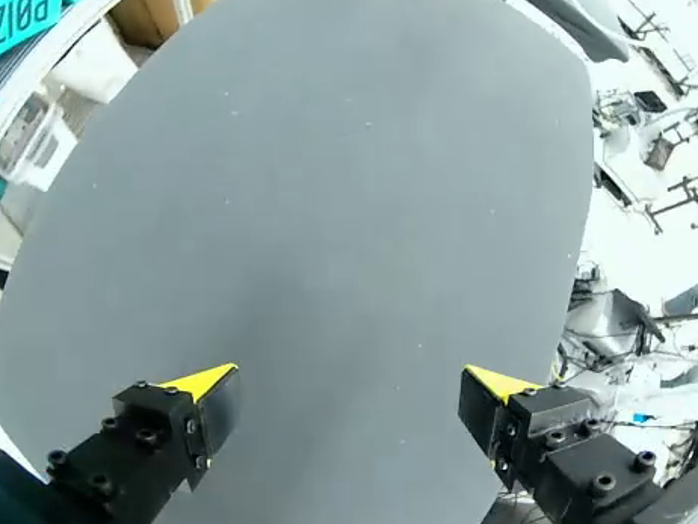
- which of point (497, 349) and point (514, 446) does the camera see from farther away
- point (497, 349)
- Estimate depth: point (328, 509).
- 265 mm
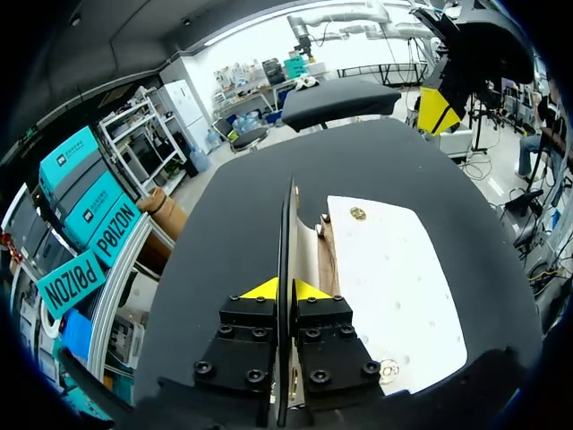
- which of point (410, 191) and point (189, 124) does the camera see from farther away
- point (189, 124)
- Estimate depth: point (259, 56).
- 3528 mm
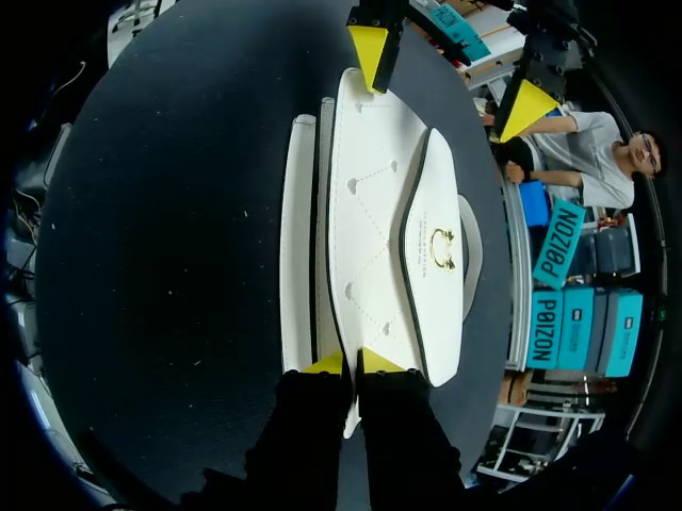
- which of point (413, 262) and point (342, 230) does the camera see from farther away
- point (413, 262)
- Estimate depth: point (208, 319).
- 99 mm
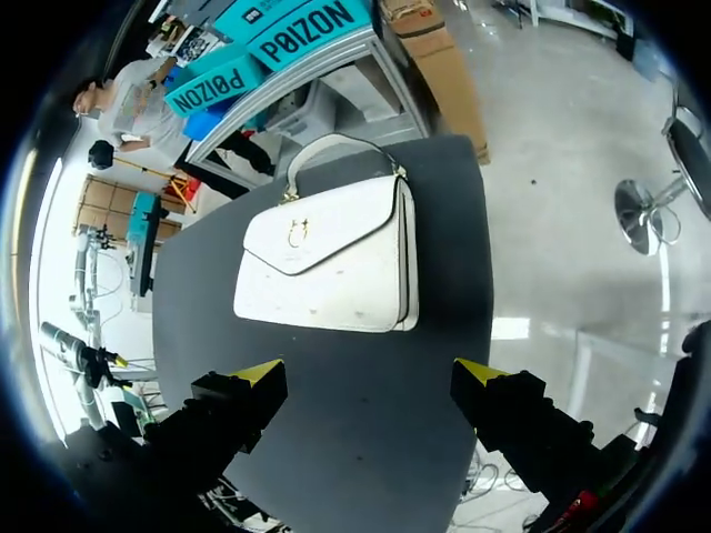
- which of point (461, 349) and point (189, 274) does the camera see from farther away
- point (189, 274)
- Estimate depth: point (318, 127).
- 1043 mm
